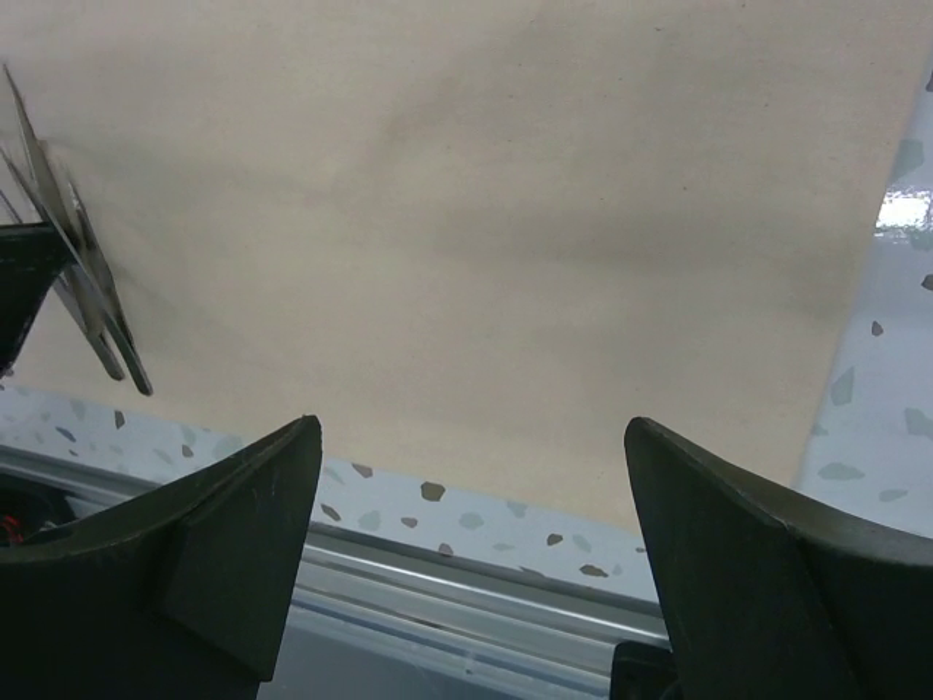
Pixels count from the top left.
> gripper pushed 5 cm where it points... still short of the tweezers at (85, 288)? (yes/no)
Yes
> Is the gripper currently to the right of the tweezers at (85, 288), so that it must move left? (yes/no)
Yes
